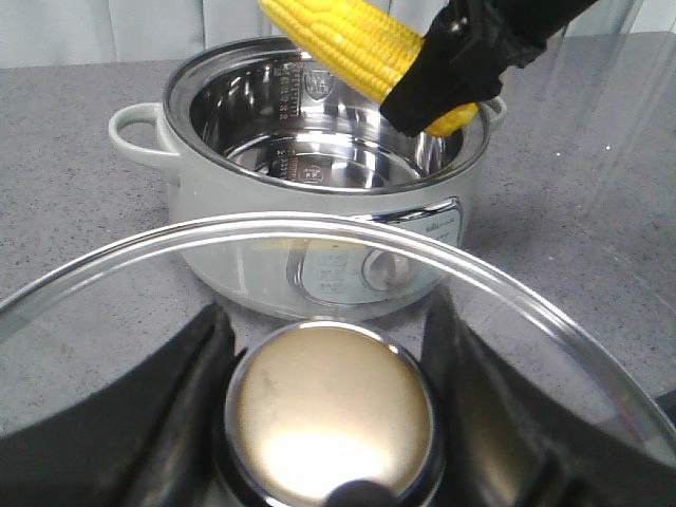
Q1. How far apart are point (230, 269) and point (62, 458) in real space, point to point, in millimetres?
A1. approx. 280 millimetres

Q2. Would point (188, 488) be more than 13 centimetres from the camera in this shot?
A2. nope

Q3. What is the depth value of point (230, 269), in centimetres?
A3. approx. 34.2 centimetres

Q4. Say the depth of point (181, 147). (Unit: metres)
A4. approx. 0.326 metres

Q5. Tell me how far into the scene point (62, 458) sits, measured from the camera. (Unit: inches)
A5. approx. 2.5 inches

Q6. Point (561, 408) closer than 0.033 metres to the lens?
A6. nope

